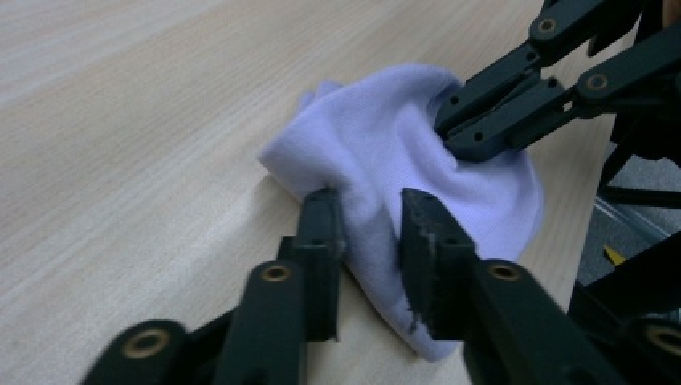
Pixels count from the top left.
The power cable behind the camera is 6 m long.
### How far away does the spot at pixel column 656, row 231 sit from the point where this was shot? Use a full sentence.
The spot at pixel column 656, row 231 lies at roughly 1.087 m from the camera.

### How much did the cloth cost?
Can't tell from the photo

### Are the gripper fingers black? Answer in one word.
Yes

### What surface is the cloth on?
A light wood-grain tabletop

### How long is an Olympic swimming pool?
An Olympic swimming pool is 50 metres long.

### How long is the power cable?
6 m

